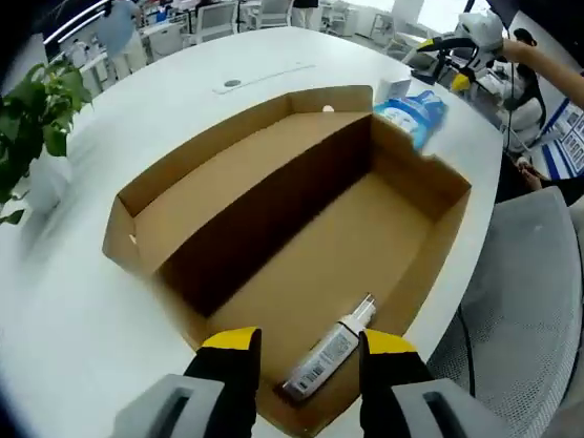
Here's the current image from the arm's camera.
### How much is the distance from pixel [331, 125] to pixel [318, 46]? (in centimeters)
68 cm

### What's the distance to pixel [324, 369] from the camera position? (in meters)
0.15 m

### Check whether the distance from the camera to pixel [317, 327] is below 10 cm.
No

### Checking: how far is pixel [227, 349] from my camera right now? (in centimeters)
8 cm

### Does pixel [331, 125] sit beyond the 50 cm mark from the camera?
No

